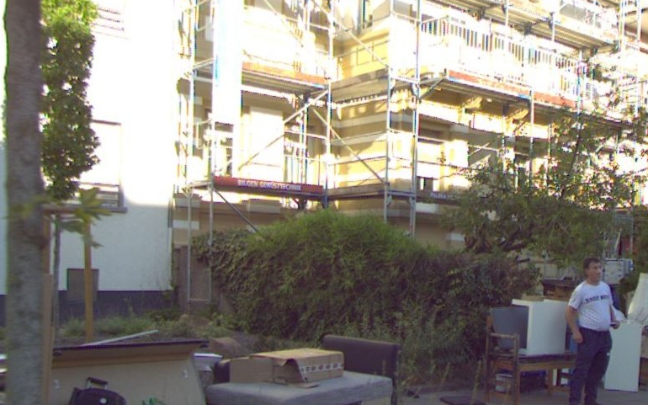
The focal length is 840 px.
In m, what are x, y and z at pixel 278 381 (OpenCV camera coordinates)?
(-0.37, 1.40, 6.72)

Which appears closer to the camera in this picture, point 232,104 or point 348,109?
point 232,104

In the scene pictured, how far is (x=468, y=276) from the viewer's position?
961 cm

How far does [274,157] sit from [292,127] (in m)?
1.28

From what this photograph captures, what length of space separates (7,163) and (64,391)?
714cm

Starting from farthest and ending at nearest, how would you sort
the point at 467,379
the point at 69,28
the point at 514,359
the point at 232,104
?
the point at 232,104
the point at 467,379
the point at 514,359
the point at 69,28

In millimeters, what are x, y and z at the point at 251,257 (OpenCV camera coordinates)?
(-1151, 850, 13308)

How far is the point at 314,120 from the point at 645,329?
9504mm

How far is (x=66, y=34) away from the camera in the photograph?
230 centimetres

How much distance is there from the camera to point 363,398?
23.4 ft

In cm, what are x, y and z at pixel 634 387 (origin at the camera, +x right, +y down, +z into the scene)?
(373, 213, 976)

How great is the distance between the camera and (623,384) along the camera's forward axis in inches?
391

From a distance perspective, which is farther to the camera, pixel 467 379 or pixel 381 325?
pixel 381 325

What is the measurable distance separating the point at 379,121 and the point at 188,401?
11342 mm

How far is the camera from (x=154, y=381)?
20.9 feet

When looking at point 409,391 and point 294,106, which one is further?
point 294,106

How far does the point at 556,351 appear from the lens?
8721 millimetres

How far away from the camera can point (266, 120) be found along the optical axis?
16.9 metres

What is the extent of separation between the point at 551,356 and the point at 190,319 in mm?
6167

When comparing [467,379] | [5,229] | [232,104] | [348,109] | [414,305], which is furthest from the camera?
[348,109]

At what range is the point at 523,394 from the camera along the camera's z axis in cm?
899

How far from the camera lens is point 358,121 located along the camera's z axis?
1768 cm

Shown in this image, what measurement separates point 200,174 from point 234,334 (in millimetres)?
5164
